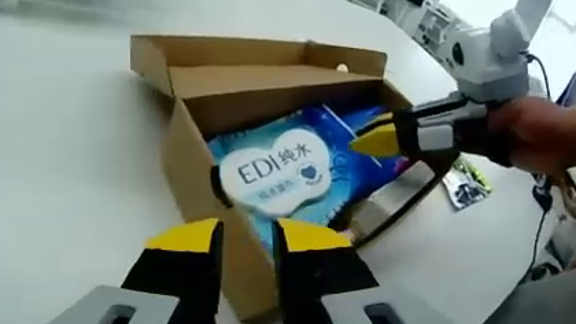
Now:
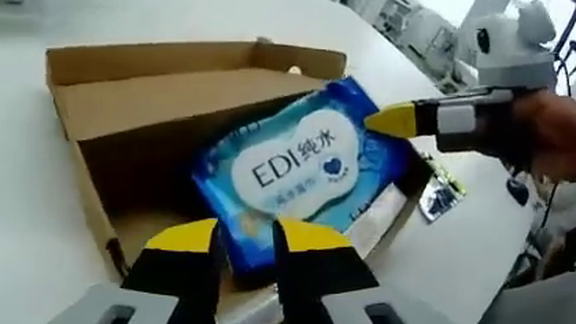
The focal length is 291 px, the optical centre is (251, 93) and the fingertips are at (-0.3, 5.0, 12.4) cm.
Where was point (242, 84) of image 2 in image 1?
[297, 76]
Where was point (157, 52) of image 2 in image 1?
[230, 45]
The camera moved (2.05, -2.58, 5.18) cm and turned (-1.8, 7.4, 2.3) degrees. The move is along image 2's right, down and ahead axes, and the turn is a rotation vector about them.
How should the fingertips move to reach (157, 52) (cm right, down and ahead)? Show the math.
In image 1: (230, 45)
Lens distortion: too large to triangulate
Depth by eye: about 32.9 cm
Right of the camera: about -11.1 cm
Down from the camera: about -4.8 cm
From the fingertips = (right, down, depth) - fingertips = (-11.1, -4.8, 32.9) - (-0.3, 5.0, 12.4) = (-10.8, -9.8, 20.5) cm
Between the fingers? no
